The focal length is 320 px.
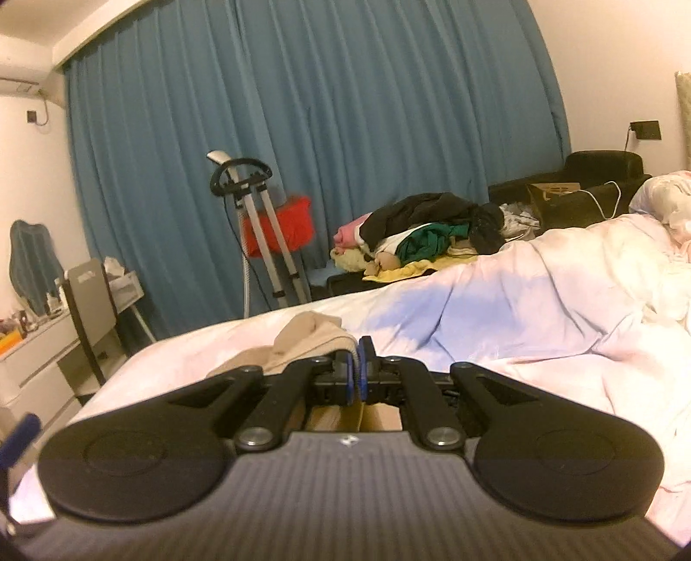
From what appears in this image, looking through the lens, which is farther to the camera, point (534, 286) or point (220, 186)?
point (220, 186)

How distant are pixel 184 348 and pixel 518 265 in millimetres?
726

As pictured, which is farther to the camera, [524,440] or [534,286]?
[534,286]

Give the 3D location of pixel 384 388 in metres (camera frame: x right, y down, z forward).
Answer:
(0.010, 0.038, 0.096)

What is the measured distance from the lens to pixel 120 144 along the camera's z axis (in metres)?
1.560

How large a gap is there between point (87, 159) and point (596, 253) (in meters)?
2.657

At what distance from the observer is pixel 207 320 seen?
1879mm

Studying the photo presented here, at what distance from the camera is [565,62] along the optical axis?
1.299m

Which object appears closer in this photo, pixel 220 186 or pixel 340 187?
pixel 220 186

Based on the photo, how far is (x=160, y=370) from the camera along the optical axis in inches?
22.06

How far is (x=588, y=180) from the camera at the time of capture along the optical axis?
52.57 inches

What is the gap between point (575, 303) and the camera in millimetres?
410

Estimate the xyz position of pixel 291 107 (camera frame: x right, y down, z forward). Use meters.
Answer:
(-0.319, -0.872, 1.545)

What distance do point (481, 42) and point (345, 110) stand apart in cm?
95.0

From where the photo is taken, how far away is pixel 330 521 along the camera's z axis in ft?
0.125

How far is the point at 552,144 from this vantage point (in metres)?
1.623

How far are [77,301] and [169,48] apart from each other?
1.554 m

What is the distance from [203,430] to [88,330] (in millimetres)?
1536

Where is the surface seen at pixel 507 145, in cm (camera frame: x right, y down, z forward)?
(92.1, -73.3, 162.6)

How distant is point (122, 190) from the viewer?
1.653 m

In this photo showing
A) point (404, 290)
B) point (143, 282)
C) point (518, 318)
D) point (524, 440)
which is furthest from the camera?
point (143, 282)

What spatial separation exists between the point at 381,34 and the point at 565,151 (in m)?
1.361

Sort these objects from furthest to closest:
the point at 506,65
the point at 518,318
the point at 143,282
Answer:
1. the point at 143,282
2. the point at 506,65
3. the point at 518,318
